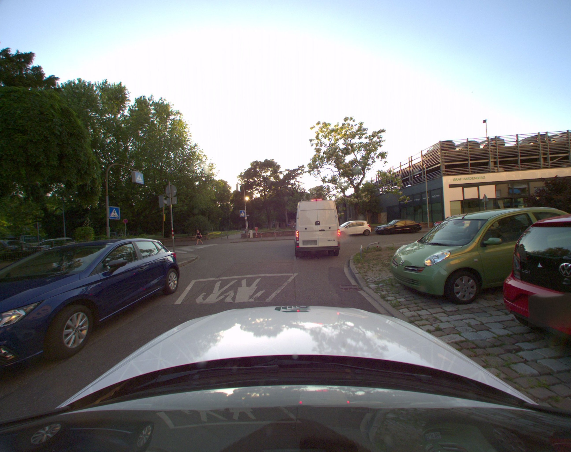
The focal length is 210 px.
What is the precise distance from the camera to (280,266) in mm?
7894

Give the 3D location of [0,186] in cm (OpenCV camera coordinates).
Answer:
(-827, -107, 611)

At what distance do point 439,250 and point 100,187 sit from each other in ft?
34.1

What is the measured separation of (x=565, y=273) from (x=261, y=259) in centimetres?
853

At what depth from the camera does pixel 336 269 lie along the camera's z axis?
722 centimetres

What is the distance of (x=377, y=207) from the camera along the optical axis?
33.7m

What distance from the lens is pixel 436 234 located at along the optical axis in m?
4.69

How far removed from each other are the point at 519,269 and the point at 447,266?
1.24 m

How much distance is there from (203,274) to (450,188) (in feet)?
90.0

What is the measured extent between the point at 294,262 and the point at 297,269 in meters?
1.34

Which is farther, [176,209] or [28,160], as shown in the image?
[176,209]

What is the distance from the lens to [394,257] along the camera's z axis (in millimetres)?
4933

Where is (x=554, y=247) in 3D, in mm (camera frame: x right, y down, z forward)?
(2907, 241, 2347)

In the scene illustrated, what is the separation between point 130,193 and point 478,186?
41.2 metres

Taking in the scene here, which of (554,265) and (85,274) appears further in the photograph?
(85,274)

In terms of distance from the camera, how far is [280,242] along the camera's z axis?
1802 centimetres

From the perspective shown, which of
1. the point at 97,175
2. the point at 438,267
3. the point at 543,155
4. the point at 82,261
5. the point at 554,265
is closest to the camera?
the point at 554,265

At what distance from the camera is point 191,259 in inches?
418

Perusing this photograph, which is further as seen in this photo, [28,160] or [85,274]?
[28,160]

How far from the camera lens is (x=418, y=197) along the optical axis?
28690 millimetres

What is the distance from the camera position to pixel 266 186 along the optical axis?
40.9m

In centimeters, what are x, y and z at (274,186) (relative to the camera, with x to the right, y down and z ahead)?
(-285, -721, 4094)

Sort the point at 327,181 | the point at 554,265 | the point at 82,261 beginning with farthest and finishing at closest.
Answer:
the point at 327,181 → the point at 82,261 → the point at 554,265
